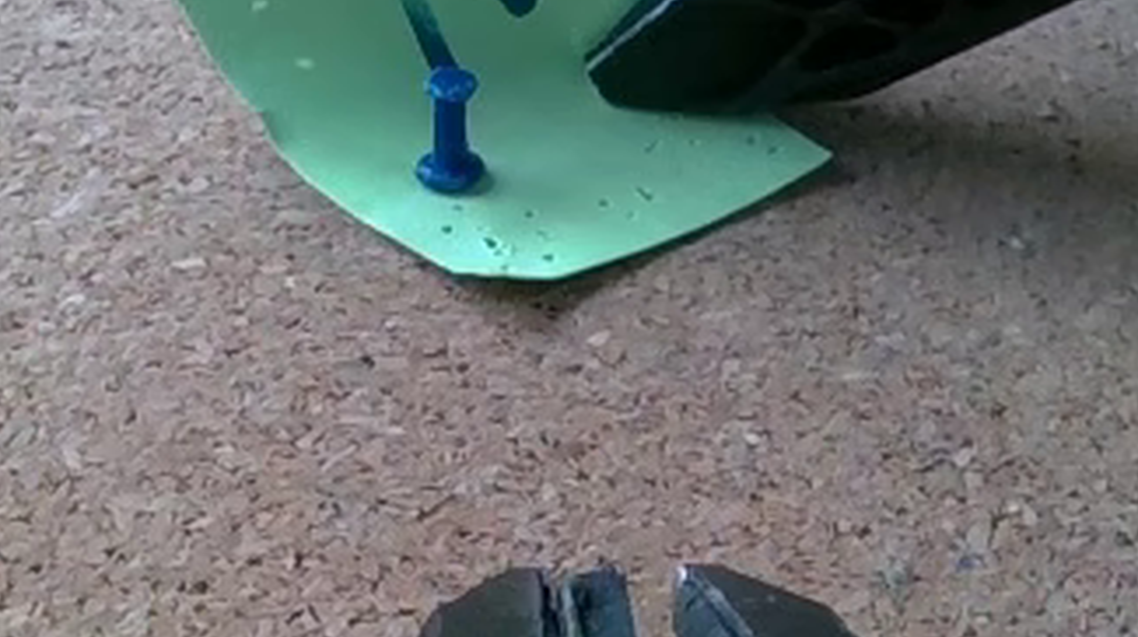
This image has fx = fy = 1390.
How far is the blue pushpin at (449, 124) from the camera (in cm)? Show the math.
Actual span ≈ 1.3 cm
Edges: (449, 68), (449, 194)
Apparent span = 194 - 68 = 126 px
Depth = focal length * actual span / apparent span = 1390 * 1.3 / 126 = 14.3 cm
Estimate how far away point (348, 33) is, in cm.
15.2
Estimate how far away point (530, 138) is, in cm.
15.9
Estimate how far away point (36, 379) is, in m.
0.129
